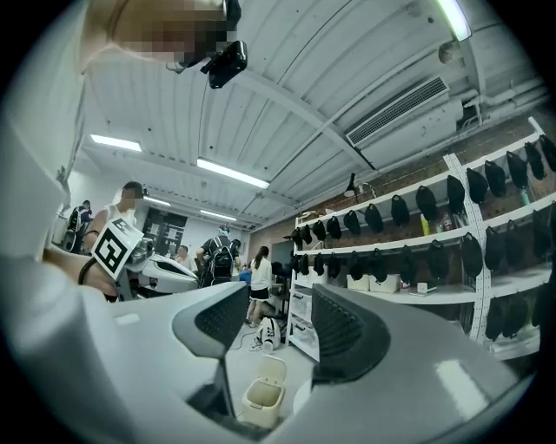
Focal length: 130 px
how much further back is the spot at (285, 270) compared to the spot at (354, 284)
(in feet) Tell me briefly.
Approximately 4.2 feet.

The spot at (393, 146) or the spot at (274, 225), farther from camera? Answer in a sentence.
I'd go with the spot at (274, 225).

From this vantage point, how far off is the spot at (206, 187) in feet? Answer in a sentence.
The spot at (206, 187) sits about 10.3 feet away.

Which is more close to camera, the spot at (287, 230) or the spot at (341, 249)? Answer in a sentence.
The spot at (341, 249) is in front.

